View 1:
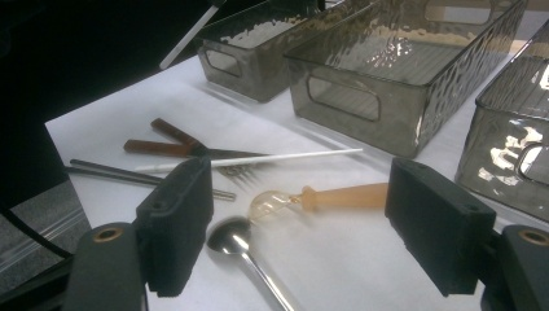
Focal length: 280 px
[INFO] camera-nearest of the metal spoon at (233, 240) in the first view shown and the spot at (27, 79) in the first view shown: the metal spoon at (233, 240) in the first view shown
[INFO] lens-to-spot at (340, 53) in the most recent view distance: 368 millimeters
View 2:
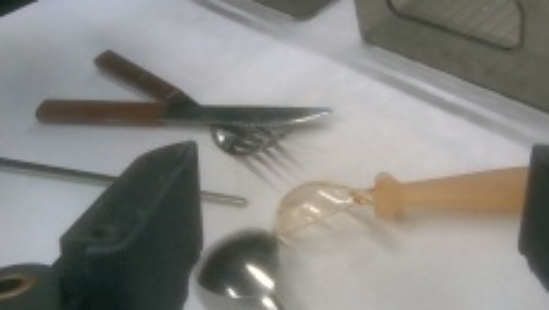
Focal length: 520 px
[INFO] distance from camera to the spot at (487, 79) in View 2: 265 millimeters
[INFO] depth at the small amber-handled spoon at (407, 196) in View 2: 219 millimeters
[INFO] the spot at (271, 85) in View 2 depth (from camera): 327 millimeters
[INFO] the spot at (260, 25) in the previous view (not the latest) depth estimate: 505 millimeters
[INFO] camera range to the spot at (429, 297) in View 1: 172 millimeters
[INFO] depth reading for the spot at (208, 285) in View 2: 220 millimeters
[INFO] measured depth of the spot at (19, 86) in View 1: 1048 millimeters
